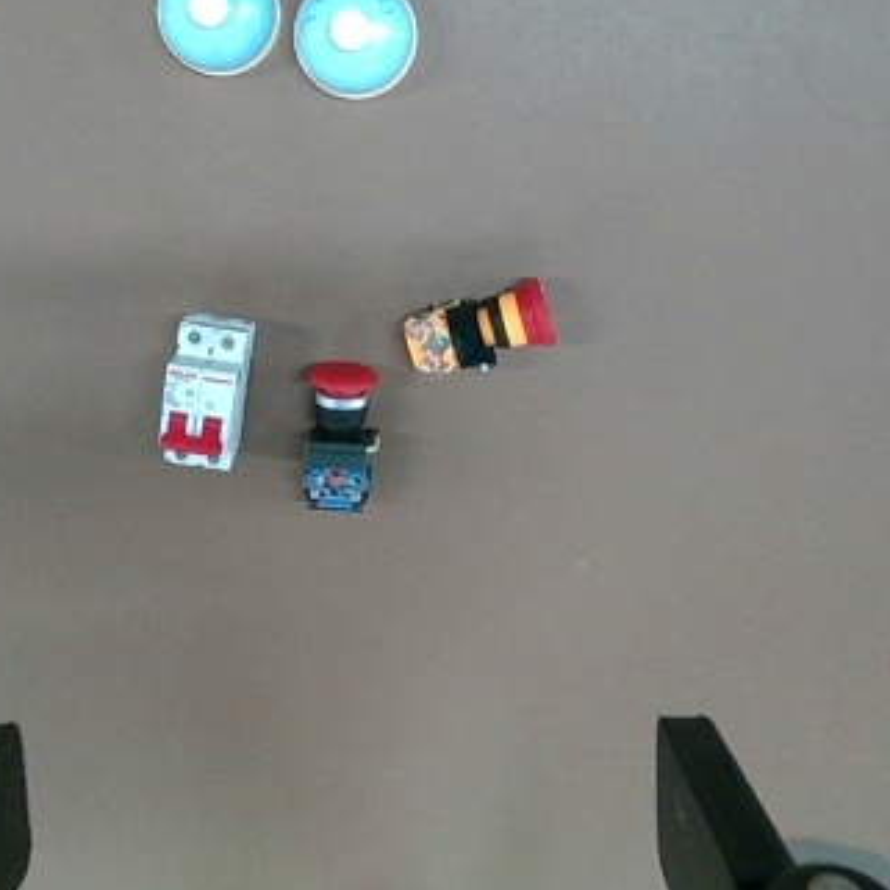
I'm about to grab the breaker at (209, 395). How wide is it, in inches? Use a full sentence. Edge to edge, the breaker at (209, 395) spans 1.6 in.
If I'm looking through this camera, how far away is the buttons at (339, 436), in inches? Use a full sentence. The distance between the lens and the buttons at (339, 436) is 23.1 in.
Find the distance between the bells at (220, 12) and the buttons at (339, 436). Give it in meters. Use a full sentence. Between the bells at (220, 12) and the buttons at (339, 436), the distance is 0.228 m.
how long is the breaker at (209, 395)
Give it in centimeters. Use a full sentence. In real life, the breaker at (209, 395) is about 7.7 cm long.
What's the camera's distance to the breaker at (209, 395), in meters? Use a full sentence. Looking through the camera, the breaker at (209, 395) is about 0.542 m away.
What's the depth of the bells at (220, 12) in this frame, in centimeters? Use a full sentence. The camera sees the bells at (220, 12) at a depth of 52.1 cm.
